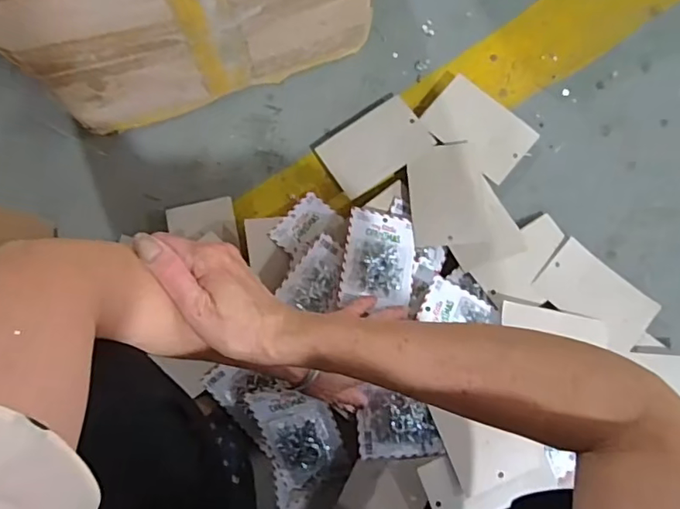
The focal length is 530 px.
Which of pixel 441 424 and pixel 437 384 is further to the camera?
pixel 441 424

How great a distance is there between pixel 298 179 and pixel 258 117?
9.6 centimetres

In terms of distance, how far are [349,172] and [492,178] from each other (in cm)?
17.3

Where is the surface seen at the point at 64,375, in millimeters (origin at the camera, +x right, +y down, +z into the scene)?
(-126, 56, 245)

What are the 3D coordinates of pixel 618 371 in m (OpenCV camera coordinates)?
(0.158, 0.066, 0.302)

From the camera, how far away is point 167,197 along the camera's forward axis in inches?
26.26

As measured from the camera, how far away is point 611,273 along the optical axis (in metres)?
0.610

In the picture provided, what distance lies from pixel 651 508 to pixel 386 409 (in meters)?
0.320

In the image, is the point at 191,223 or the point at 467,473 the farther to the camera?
the point at 191,223

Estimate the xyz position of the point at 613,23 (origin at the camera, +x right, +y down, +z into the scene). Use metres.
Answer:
(0.350, -0.296, 0.683)

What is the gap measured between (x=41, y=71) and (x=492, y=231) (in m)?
0.507

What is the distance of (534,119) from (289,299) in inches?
15.14

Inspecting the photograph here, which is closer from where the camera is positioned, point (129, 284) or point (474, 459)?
point (129, 284)

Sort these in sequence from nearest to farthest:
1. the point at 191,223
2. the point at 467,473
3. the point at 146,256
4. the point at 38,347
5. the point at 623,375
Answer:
the point at 38,347, the point at 623,375, the point at 146,256, the point at 467,473, the point at 191,223

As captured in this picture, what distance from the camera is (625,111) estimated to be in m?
0.665

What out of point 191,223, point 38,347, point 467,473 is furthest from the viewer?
point 191,223

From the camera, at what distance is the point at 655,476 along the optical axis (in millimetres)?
259

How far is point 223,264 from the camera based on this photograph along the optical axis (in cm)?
34.7

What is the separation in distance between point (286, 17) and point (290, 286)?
0.287 meters

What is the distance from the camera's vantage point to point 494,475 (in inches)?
20.94

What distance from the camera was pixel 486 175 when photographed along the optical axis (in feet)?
2.115

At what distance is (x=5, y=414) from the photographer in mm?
204

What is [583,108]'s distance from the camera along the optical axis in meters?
0.671
